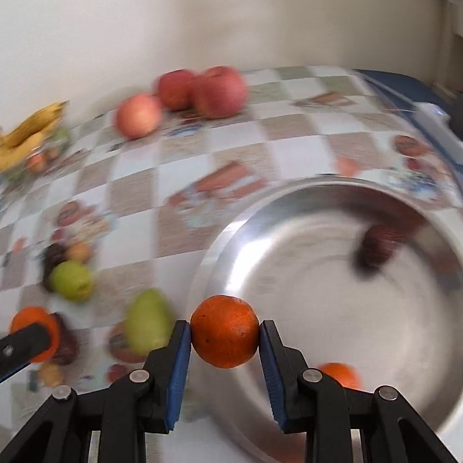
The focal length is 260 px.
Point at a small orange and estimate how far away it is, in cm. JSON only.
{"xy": [224, 324], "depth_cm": 11.8}
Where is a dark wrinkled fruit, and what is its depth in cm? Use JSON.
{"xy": [381, 240], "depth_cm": 17.4}
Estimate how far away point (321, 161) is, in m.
0.25
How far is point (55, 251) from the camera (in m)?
0.23
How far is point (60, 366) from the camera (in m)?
0.20
